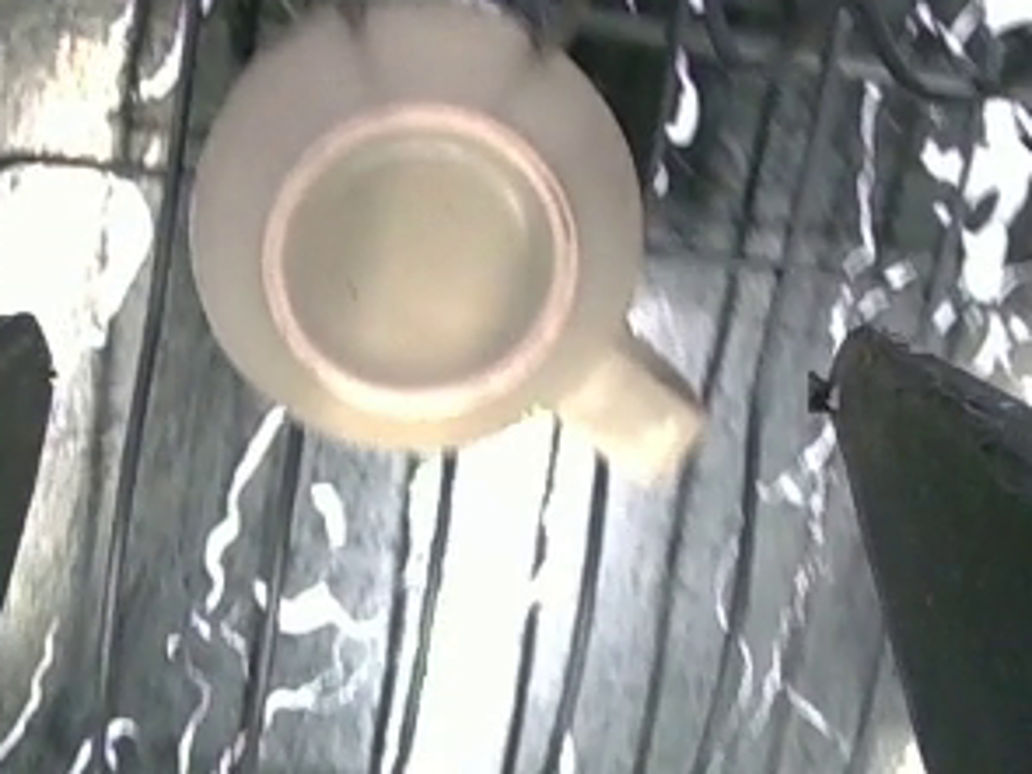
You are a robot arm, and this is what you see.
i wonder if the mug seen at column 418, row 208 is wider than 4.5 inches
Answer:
no
